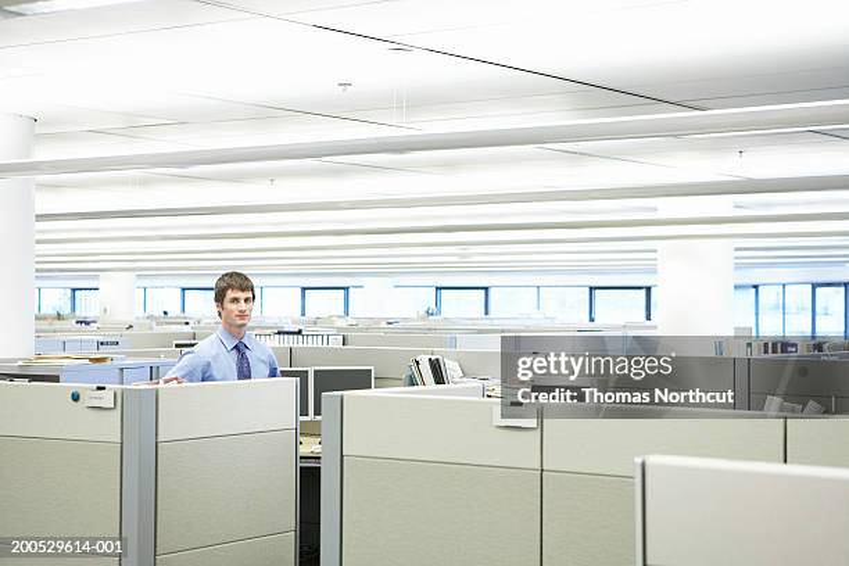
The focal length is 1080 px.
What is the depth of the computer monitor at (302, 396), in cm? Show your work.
Opposite edges: (302, 368), (303, 418)
Actual size: about 26.2 cm
Size in pixels = sqrt((303 - 302)^2 + (418 - 368)^2) = 50 px
Depth = focal length * actual size / size in pixels = 1080 * 26.2 / 50 = 565.9 cm
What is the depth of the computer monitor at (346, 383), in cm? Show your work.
Opposite edges: (311, 385), (374, 385)
Actual size: about 34.0 cm
Size in pixels = 374 - 311 = 63 px
Depth = focal length * actual size / size in pixels = 1080 * 34.0 / 63 = 582.9 cm
